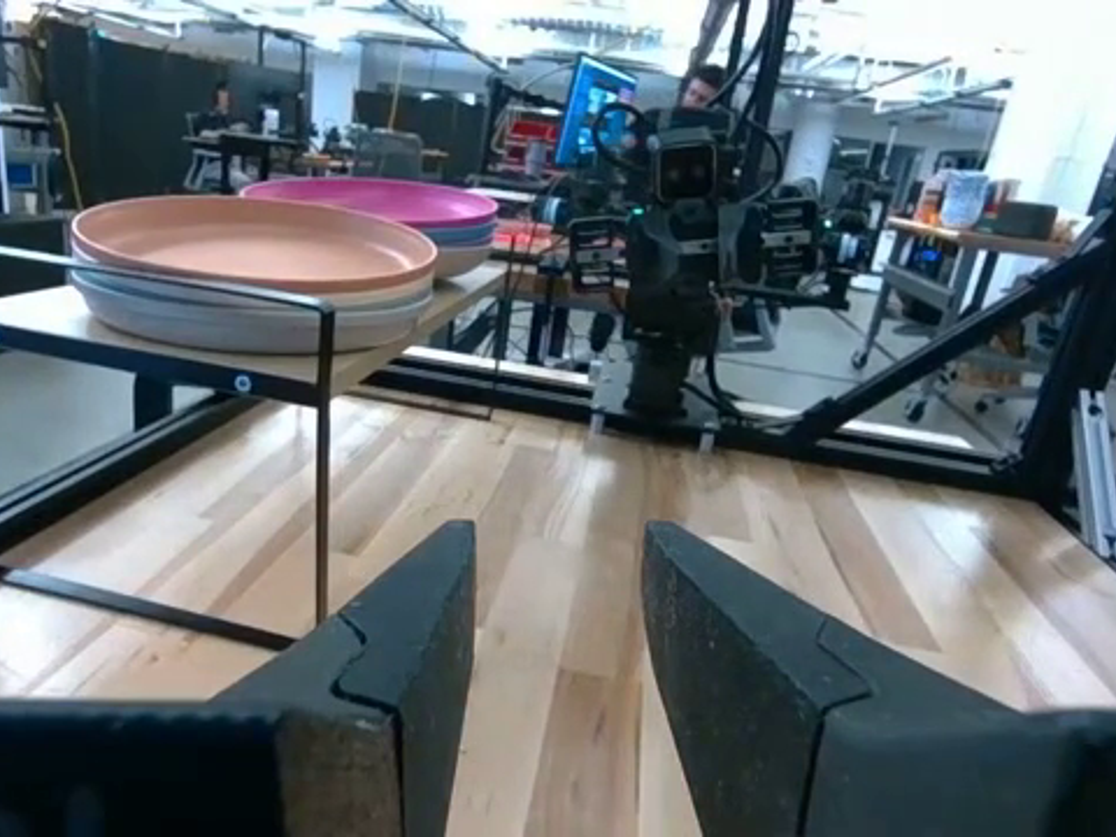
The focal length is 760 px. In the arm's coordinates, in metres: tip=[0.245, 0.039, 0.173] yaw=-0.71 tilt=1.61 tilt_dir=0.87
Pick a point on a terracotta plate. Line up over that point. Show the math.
Terracotta plate: pixel (301, 247)
Spot straight below the gripper: below the image
Offset right in the image ≈ -0.134 m
Offset up in the image ≈ 0.368 m
Image right, in the arm's axes = (cos(yaw), sin(yaw)) = (cos(-0.71), sin(-0.71)) = (0.758, -0.652)
Image up, in the arm's axes = (-sin(yaw), cos(yaw)) = (0.652, 0.758)
Move = offset right · image right + offset up · image up = -0.134 · (0.758, -0.652) + 0.368 · (0.652, 0.758) = (0.138, 0.366) m
Goal = tip + move = (0.245, 0.039) + (0.138, 0.366) = (0.383, 0.405) m
Length of the move = √(0.138² + 0.366²) = 0.391 m
Already lined up (within 0.02 m)? 0.391 ≥ 0.02, so no
